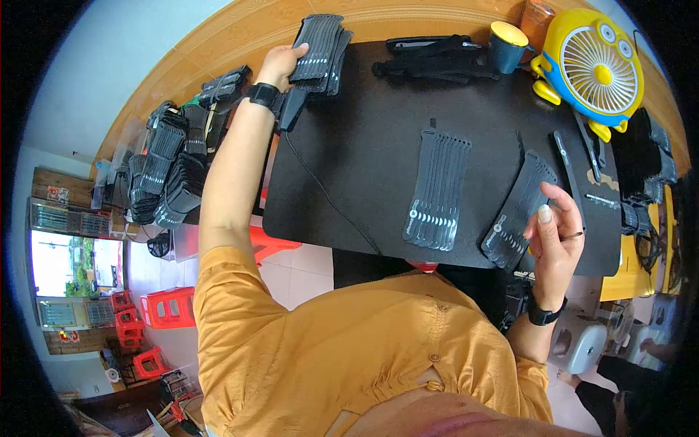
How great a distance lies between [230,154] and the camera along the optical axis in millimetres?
258

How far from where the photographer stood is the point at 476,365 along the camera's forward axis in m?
0.194

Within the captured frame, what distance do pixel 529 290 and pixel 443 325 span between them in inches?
5.72

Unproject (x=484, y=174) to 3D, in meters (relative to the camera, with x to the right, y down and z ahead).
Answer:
(0.216, -0.084, 0.320)

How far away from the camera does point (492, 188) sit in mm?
314

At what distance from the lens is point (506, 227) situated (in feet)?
0.951

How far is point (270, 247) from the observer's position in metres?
1.108

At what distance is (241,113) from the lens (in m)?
0.258

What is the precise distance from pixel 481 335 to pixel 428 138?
0.320 metres

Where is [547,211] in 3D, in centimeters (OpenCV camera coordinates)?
(20.1, -1.4, 16.8)

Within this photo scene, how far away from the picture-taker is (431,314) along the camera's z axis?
268 mm

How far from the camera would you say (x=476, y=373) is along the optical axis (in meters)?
0.185

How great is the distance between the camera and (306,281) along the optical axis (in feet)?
3.874

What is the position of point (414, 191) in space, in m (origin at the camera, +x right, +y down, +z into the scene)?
(0.100, -0.055, 0.358)

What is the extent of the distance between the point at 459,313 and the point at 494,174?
22.8cm
